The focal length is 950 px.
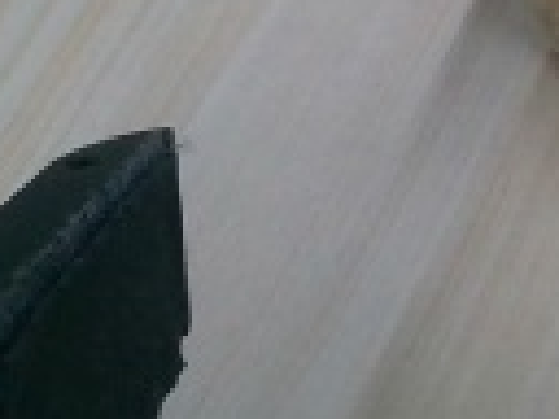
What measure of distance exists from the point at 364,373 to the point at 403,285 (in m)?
0.015

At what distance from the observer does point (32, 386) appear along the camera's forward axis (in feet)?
0.239

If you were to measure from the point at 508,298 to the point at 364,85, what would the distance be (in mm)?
45

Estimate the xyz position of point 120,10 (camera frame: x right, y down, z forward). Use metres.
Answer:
(-0.028, -0.036, 0.178)

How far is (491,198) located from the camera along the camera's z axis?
0.496 ft

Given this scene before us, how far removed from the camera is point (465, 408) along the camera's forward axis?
0.454 feet

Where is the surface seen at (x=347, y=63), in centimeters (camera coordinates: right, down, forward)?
(1.2, -2.6, 16.6)

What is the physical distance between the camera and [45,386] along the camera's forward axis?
75 millimetres

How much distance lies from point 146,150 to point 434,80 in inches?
3.22

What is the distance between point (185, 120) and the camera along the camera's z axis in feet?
0.545

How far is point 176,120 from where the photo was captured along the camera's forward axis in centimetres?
16.6

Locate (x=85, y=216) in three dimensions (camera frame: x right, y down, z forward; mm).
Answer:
(-15, 0, 81)

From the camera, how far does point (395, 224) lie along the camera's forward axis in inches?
5.98

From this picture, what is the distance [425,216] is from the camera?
5.98 inches

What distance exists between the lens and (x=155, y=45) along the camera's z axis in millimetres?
174

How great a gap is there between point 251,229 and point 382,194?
0.022 m
